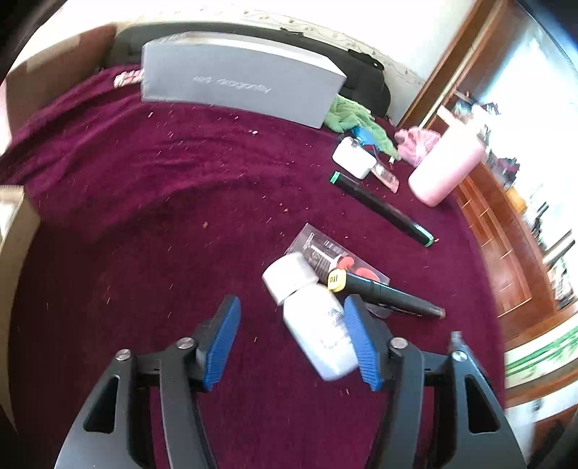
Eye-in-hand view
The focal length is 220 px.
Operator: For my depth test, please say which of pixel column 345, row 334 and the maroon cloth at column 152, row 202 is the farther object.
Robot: The maroon cloth at column 152, row 202.
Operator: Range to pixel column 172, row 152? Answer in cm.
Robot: 18.9 cm.
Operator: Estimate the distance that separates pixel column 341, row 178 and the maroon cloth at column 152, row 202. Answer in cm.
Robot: 18.9 cm.
